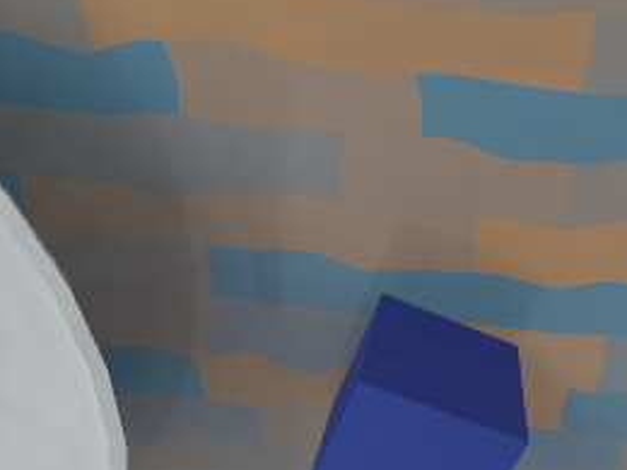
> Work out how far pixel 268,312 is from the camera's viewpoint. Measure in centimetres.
14.1
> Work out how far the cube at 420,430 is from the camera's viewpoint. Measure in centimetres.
10.6
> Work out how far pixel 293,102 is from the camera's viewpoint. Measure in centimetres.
12.2
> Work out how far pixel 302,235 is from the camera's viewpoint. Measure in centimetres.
13.2
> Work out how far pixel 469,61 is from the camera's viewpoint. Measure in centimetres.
11.2
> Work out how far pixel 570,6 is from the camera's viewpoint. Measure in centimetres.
10.4
